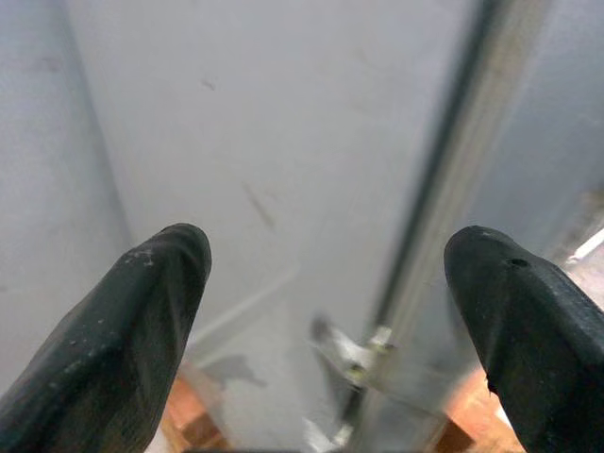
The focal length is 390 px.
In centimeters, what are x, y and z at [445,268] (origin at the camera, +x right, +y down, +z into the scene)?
(3.8, 1.2, 10.4)

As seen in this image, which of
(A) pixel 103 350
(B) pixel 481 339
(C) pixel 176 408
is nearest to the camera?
(A) pixel 103 350

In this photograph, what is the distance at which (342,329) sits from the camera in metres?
0.215

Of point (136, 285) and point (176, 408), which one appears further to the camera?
point (176, 408)

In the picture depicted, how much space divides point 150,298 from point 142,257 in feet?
0.033

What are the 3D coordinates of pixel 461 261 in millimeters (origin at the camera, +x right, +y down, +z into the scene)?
(39, 9, 95)

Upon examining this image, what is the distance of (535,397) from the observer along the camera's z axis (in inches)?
2.68

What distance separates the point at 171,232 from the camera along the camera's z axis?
0.284ft

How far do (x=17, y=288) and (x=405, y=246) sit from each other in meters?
0.577

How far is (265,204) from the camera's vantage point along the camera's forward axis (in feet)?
0.801

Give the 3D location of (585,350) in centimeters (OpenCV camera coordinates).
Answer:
(4.3, 1.9, 5.9)

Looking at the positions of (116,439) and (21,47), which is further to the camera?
(21,47)

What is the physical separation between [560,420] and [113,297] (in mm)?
76

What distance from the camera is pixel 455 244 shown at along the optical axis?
0.099m

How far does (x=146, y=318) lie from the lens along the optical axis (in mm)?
65

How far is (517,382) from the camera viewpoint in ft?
0.239

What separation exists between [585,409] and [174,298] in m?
0.073

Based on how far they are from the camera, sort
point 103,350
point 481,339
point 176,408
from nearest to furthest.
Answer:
point 103,350 → point 481,339 → point 176,408

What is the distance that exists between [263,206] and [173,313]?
17.2 centimetres

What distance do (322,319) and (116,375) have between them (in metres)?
0.180

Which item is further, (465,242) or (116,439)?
(465,242)

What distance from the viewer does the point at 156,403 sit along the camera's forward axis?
0.073 m

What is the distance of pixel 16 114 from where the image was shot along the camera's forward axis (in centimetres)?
42.9
